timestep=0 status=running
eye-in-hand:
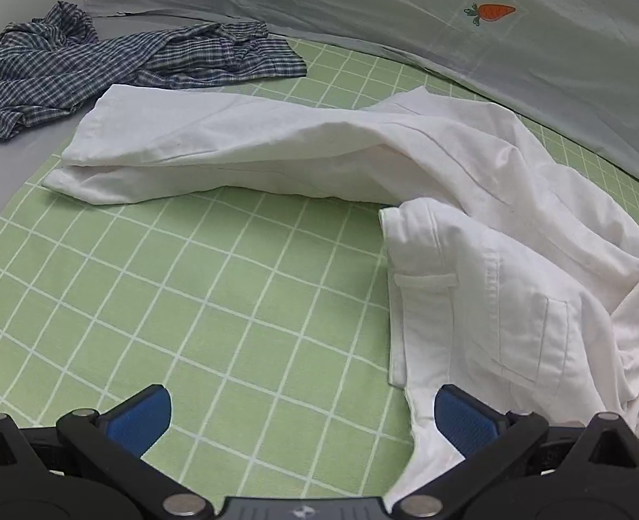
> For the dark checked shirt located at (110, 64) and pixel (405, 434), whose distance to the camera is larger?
The dark checked shirt located at (110, 64) is the farther one.
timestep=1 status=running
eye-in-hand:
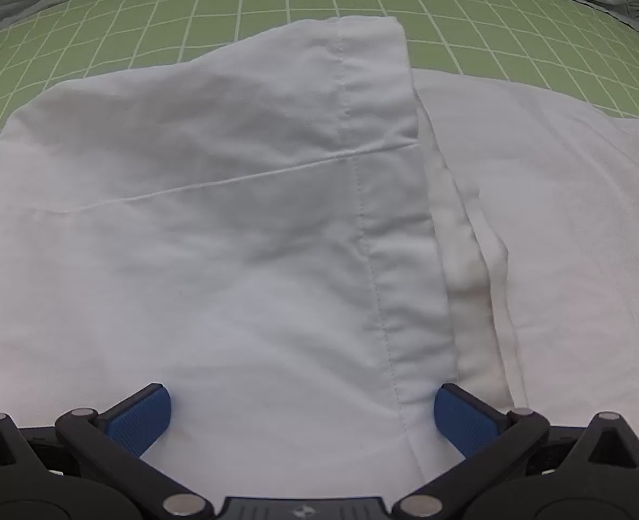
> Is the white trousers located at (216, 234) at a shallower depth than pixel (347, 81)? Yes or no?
no
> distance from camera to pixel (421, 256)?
It's roughly 5.3 inches from the lens.
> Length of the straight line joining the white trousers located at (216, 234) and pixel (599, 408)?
I get 7.1 inches.
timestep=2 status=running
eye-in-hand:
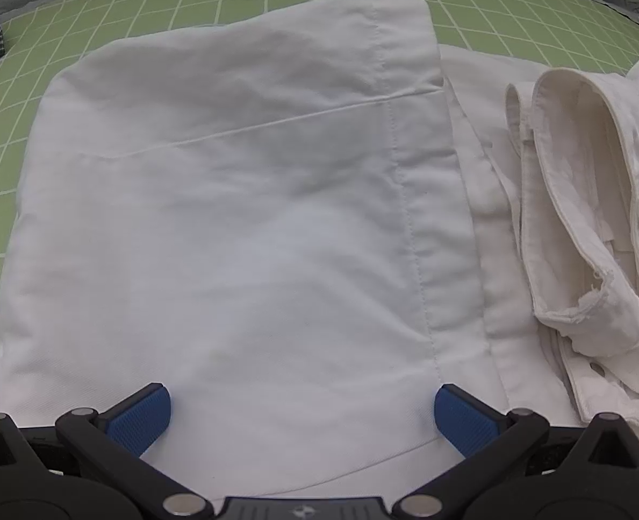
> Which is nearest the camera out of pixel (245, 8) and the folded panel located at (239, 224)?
The folded panel located at (239, 224) is in front.
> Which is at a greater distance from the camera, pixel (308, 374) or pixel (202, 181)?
Pixel (202, 181) sits farther back.
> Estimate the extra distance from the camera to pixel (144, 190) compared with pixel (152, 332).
About 1.0 inches further away.
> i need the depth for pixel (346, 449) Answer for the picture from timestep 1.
5.1 inches or so.
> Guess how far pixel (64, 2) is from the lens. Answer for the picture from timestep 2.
Depth: 12.3 inches.
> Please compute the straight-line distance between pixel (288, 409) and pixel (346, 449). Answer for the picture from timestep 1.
Just about 1.0 inches.
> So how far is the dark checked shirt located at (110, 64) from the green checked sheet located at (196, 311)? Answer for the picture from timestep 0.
13.8 inches or so.
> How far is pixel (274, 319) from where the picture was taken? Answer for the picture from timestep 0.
The camera is 11.3 inches from pixel (274, 319).
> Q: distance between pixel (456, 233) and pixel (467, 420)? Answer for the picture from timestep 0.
Close to 6.4 inches.
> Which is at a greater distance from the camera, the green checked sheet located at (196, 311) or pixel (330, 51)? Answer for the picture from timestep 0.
Pixel (330, 51), I'd say.
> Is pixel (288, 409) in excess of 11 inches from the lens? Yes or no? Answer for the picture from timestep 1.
no
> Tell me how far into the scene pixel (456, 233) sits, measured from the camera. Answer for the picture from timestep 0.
About 9.9 inches from the camera.
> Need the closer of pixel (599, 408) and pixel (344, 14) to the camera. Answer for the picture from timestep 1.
Pixel (599, 408), it seems.
